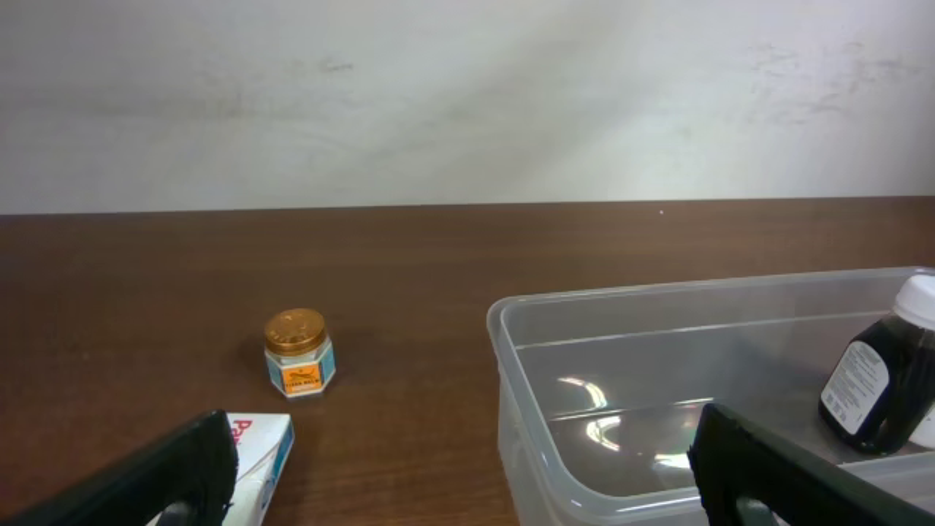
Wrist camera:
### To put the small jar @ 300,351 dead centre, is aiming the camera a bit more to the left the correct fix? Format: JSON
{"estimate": "yes"}

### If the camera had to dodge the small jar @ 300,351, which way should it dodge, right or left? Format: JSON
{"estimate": "right"}

